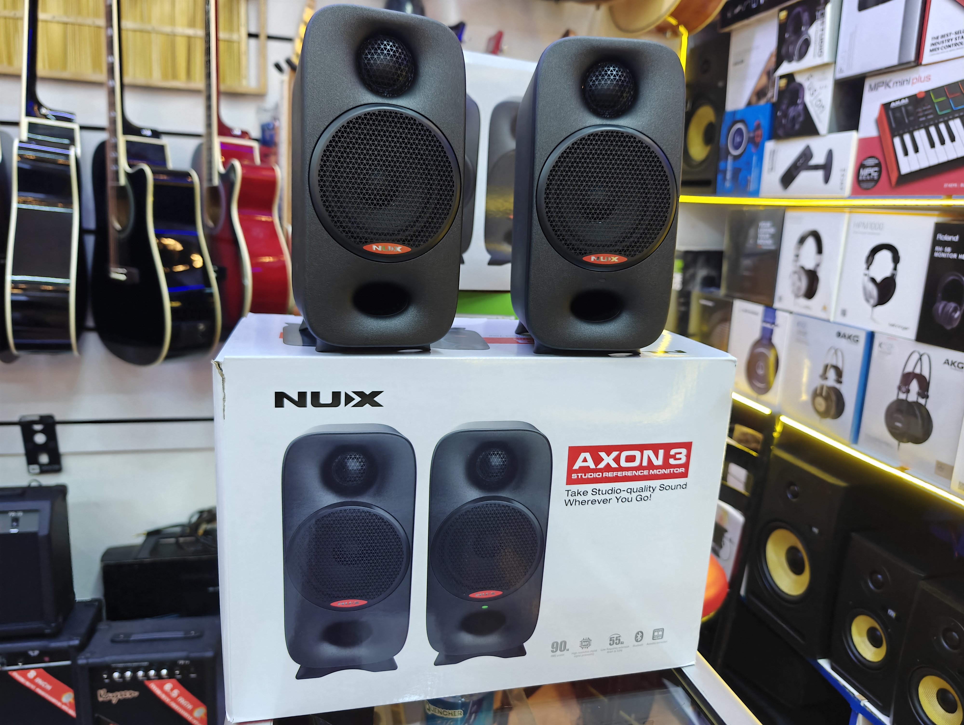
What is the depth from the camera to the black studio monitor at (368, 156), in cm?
50.9
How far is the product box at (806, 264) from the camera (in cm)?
146.2
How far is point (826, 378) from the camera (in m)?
1.379
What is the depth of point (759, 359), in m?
1.583
